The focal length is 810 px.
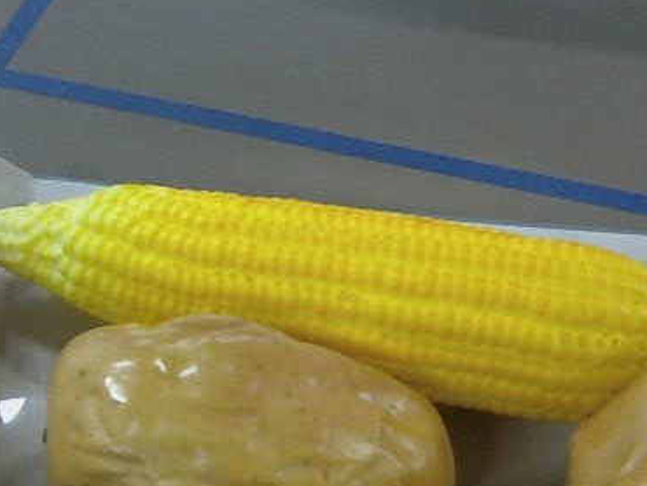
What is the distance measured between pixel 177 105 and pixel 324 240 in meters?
0.13

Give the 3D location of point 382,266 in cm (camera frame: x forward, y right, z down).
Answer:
(19.2, 1.4, 0.6)

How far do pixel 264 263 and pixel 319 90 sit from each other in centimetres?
13.9

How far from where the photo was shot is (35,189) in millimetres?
259

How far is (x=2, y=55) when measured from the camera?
0.32 m

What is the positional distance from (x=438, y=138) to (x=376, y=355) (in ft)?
0.44

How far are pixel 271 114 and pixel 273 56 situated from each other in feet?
0.11

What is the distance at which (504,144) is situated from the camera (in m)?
0.30

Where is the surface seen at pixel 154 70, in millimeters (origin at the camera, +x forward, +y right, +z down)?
(316, -64, -66)

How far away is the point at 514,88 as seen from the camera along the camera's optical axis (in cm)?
32.6

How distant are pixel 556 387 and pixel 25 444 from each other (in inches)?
5.34

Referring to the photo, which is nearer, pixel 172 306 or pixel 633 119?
pixel 172 306

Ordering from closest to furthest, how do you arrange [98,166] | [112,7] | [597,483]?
[597,483] < [98,166] < [112,7]

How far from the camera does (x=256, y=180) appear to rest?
283 millimetres

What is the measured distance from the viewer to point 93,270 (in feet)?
0.66

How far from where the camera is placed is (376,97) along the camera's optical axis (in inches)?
12.44

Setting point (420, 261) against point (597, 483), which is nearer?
point (597, 483)

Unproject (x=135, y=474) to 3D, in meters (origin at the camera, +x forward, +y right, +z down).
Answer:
(0.155, -0.036, 0.045)

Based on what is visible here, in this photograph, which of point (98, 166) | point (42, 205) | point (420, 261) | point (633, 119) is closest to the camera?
point (420, 261)

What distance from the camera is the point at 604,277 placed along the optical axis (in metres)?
0.19

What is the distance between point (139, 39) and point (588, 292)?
0.703 feet

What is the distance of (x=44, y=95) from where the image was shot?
303mm

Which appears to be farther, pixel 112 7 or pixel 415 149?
pixel 112 7
